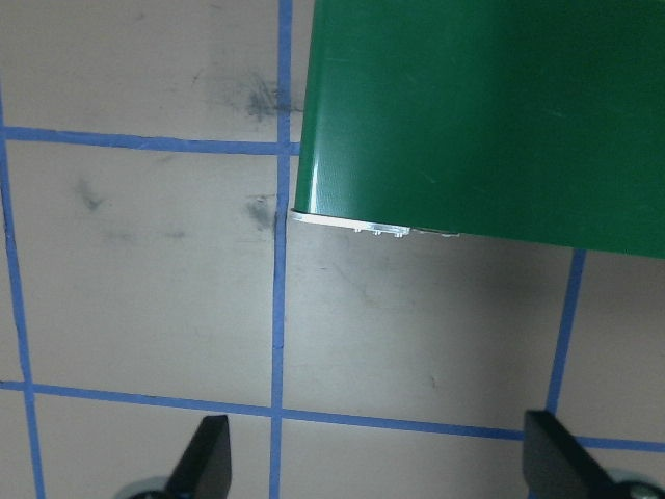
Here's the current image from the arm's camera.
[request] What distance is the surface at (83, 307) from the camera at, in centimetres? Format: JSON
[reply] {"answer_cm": 43.3}
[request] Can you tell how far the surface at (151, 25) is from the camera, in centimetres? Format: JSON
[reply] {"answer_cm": 37.1}
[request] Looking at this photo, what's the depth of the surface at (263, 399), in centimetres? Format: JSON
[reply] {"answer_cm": 43.9}
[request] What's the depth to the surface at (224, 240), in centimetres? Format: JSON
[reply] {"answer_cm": 40.6}
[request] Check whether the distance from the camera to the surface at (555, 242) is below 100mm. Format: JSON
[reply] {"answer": false}
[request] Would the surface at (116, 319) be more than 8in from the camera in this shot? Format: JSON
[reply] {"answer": true}
